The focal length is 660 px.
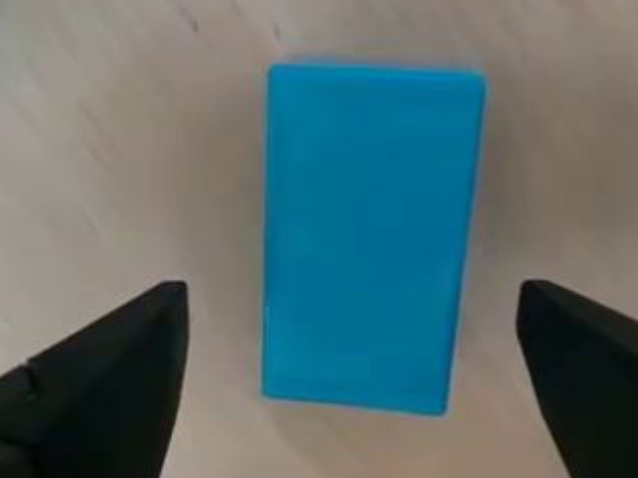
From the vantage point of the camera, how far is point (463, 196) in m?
0.102

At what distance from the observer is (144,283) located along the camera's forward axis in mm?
130

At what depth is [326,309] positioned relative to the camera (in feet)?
0.365

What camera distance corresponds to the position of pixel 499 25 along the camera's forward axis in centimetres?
10.8

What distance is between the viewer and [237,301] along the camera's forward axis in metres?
0.129

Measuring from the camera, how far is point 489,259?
0.122 meters

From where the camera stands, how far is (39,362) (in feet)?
0.244

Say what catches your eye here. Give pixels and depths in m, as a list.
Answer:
- blue block [370,232]: 0.106 m

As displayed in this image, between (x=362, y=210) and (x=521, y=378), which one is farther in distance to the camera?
(x=521, y=378)

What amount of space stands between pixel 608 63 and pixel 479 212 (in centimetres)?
3.3

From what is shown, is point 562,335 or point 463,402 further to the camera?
point 463,402

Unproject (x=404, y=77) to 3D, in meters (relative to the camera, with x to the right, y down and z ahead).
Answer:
(0.013, -0.024, 0.098)

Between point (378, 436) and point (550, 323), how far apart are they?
0.053 metres

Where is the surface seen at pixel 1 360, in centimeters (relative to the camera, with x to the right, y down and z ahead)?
(-6.8, 2.6, 13.9)

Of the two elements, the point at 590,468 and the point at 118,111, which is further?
the point at 118,111

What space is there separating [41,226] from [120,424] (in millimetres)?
66

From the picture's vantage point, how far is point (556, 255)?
12.1 centimetres
